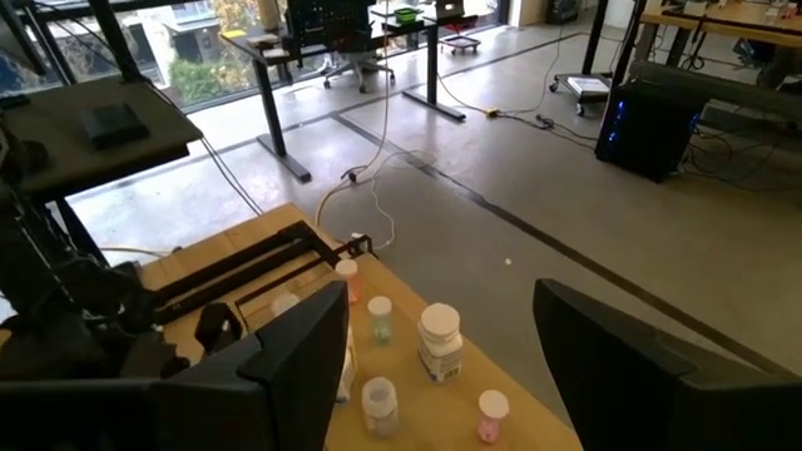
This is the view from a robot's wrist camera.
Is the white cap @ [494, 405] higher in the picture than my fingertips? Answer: No.
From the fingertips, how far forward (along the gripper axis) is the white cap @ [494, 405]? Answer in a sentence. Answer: Looking down the gripper's axis, the fingertips are behind the white cap @ [494, 405] by 7.5 inches.
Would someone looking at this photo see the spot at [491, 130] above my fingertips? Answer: Yes.
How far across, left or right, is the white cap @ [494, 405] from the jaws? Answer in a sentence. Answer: Relative to the jaws, the side-to-side position of the white cap @ [494, 405] is 2.6 inches to the right.
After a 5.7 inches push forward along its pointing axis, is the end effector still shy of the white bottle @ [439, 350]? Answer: yes
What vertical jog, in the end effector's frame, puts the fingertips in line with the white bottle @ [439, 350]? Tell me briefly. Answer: Move 8.2 inches down.
